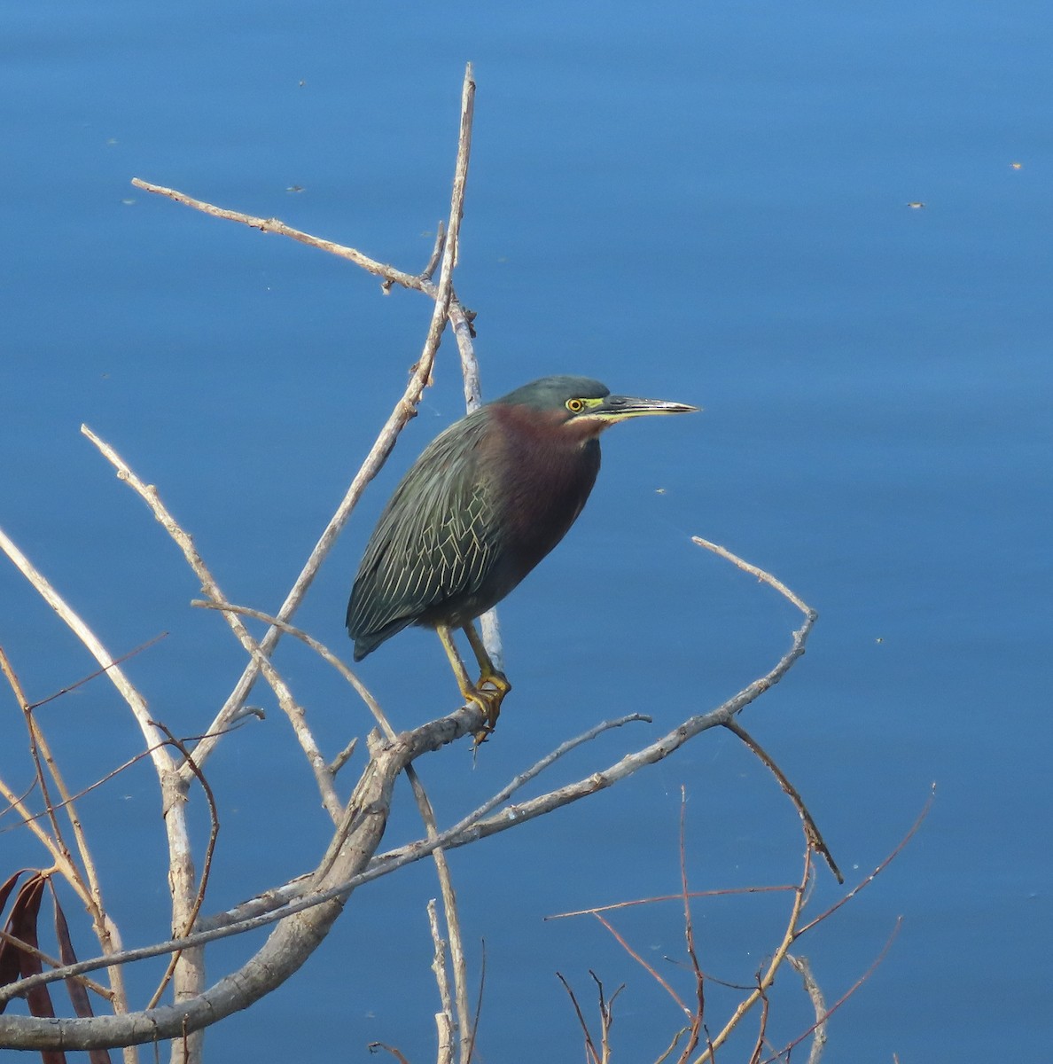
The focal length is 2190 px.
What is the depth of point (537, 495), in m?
1.458
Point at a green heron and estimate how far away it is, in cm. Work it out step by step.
Pixel: (484, 517)
Edges: (356, 661), (592, 379)
Size in the image = sqrt((592 - 356)^2 + (661 - 379)^2) = 368 px
Physical size: about 24.8 cm
Distance = focal length * physical size / size in the image = 2190 * 24.8 / 368 = 147.6 cm
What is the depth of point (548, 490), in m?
1.456
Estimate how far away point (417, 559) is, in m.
1.502
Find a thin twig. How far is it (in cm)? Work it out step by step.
Pixel: (234, 626)
Edges: (84, 425), (339, 814)
Size in the image = sqrt((339 - 84)^2 + (814 - 425)^2) = 465 px
Physical size: about 25.0 cm
Distance = focal length * physical size / size in the image = 2190 * 25.0 / 465 = 117.7 cm
